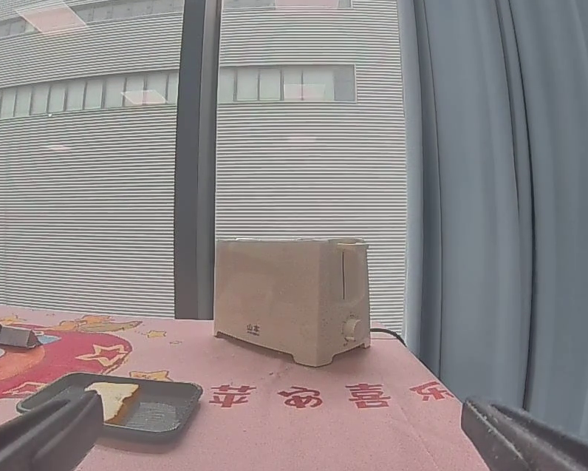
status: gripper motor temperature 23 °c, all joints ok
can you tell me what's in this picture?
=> a cream toaster and a dark tray with a piece of bread sit on a pink patterned tablecloth in front of a window, with a blue-grey curtain on the right.
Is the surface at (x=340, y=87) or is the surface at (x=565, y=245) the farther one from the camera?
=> The surface at (x=340, y=87).
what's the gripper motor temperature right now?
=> 23 °c
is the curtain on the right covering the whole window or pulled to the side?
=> pulled to the side
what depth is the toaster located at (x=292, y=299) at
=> 19.7 in.
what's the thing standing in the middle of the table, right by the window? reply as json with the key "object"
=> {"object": "toaster"}
